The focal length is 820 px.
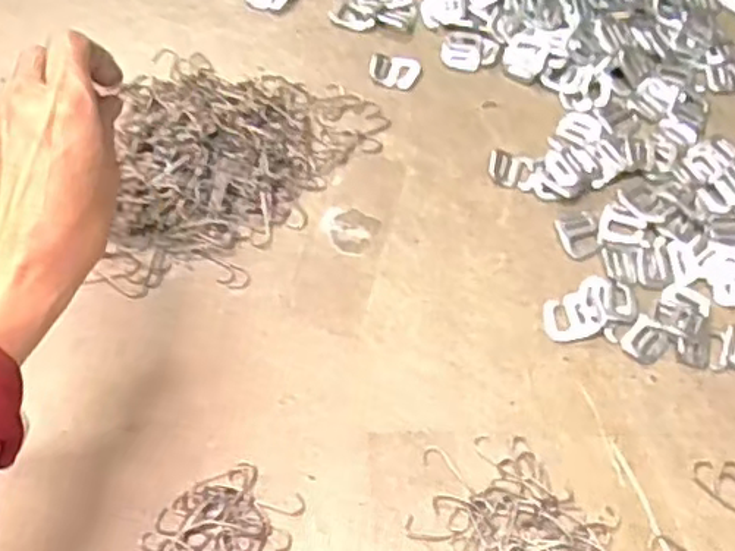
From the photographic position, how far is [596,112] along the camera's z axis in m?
0.561

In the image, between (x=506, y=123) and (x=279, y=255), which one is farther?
(x=506, y=123)

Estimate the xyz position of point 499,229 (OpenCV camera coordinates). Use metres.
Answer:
(0.081, -0.029, 0.512)

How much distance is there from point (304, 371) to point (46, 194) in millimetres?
179

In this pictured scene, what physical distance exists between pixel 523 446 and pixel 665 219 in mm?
175

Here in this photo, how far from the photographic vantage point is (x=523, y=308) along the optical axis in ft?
1.577

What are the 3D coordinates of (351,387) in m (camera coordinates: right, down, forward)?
(-0.009, 0.062, 0.452)

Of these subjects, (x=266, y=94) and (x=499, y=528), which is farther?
(x=266, y=94)

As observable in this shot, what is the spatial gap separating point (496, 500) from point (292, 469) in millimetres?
105

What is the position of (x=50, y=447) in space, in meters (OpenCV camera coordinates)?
(-0.167, 0.091, 0.425)

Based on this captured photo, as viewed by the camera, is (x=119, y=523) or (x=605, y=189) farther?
(x=605, y=189)

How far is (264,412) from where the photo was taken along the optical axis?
1.460ft

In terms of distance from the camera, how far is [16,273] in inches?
12.75

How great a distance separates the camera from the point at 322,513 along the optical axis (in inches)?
16.27

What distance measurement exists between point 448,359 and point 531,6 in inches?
11.16

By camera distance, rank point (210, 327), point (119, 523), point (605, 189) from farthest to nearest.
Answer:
point (605, 189) > point (210, 327) > point (119, 523)

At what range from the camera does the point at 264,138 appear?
534 mm

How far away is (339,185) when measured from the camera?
1.718 feet

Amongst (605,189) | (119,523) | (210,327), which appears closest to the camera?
(119,523)

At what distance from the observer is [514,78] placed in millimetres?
578

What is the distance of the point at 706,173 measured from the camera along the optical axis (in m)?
0.529

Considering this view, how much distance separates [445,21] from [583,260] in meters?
0.220

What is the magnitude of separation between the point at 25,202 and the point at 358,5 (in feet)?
1.184
